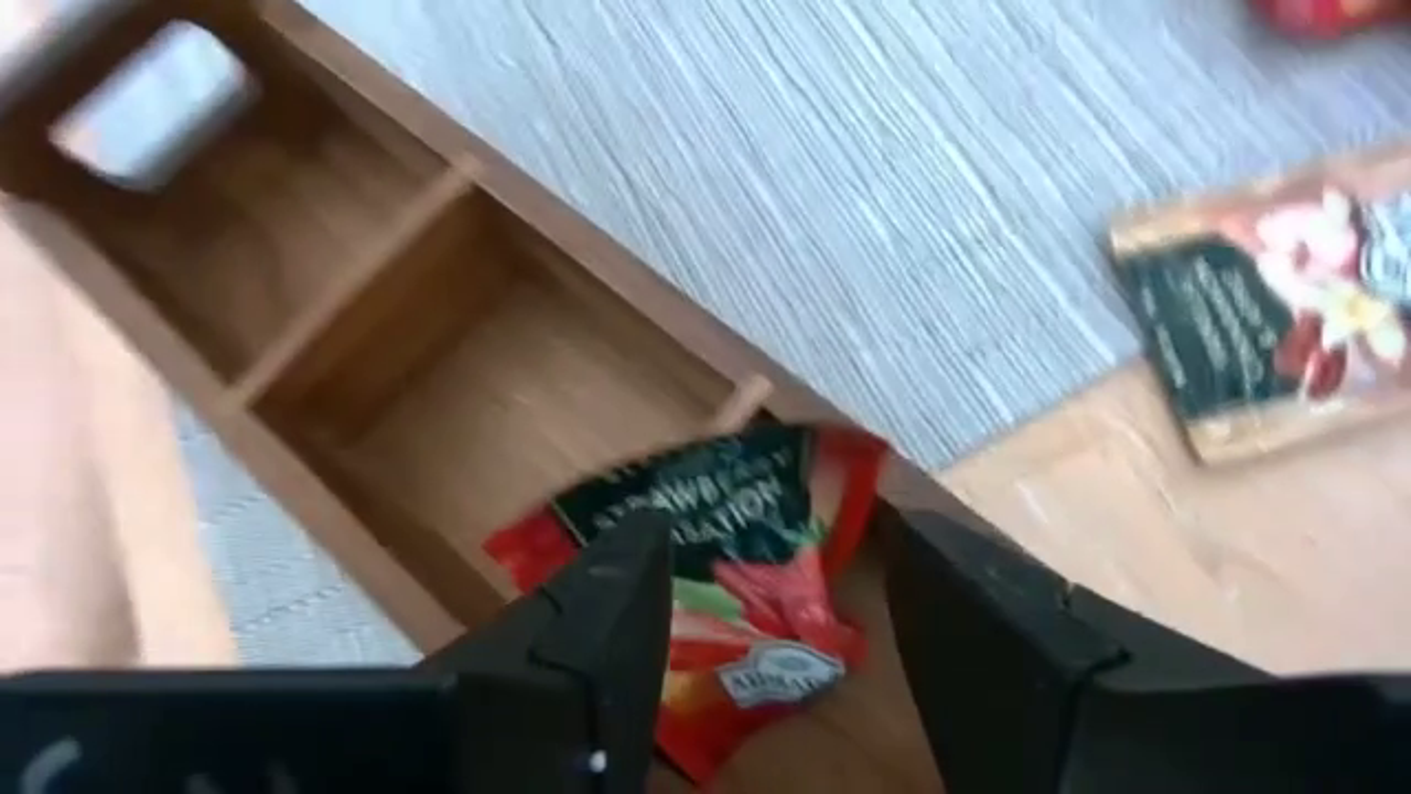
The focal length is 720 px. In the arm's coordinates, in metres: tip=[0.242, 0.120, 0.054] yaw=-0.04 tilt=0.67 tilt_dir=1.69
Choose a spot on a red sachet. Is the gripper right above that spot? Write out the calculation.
Red sachet: pixel (706, 576)
Going straight down, the gripper lands at: (778, 527)
Offset right in the picture ≈ -0.012 m
Offset up in the picture ≈ -0.007 m
Picture right, in the arm's axes = (cos(yaw), sin(yaw)) = (cos(-0.04), sin(-0.04)) = (0.999, -0.040)
Picture up, in the arm's axes = (-sin(yaw), cos(yaw)) = (0.040, 0.999)
Move = offset right * picture right + offset up * picture up = -0.012 * (0.999, -0.040) + (-0.007) * (0.040, 0.999) = (-0.012, -0.007) m
Goal = tip + move = (0.242, 0.120) + (-0.012, -0.007) = (0.230, 0.113) m
Distance to move = sqrt((-0.012)^2 + (-0.007)^2) = 0.014 m
Lined up (within 0.02 m)? 0.014 < 0.02, so yes
